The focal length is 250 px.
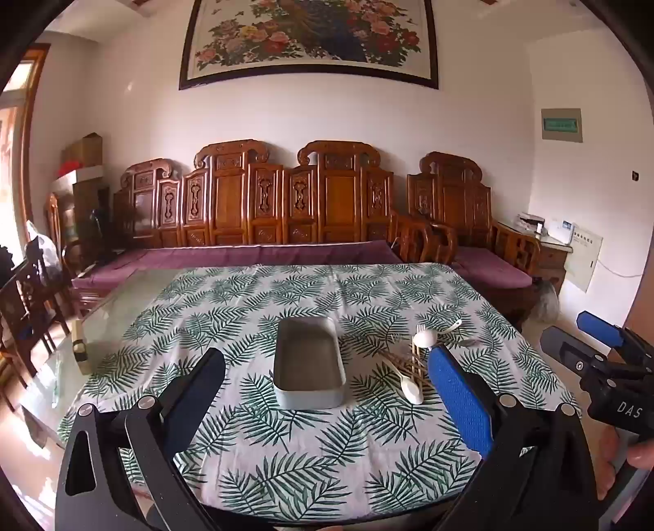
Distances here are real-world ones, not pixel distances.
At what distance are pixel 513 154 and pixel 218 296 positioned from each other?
7.419 feet

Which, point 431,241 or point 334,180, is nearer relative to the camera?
point 431,241

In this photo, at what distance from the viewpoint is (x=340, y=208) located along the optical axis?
1515 mm

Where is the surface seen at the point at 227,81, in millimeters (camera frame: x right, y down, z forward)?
(-661, -1312, 1192)

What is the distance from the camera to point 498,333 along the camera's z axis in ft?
1.841

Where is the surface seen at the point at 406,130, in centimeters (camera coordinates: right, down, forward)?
(52.7, -98.0, 140.8)

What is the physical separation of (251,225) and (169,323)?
1.034 metres

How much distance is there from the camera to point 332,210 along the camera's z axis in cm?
151.5

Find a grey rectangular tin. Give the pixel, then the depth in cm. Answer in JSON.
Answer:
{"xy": [309, 364], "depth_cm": 48.8}

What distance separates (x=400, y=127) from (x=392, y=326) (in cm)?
141.1

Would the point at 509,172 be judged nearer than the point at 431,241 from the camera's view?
No

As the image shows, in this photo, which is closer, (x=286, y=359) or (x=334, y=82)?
(x=286, y=359)

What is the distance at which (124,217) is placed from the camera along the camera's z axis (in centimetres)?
141.8

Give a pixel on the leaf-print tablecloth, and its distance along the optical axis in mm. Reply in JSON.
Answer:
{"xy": [311, 449], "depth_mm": 316}

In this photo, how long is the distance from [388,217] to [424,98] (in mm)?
915

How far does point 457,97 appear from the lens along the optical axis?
128.2cm

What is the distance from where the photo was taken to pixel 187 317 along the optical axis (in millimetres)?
603

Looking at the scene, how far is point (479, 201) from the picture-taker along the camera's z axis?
5.020ft

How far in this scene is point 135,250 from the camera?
1410mm
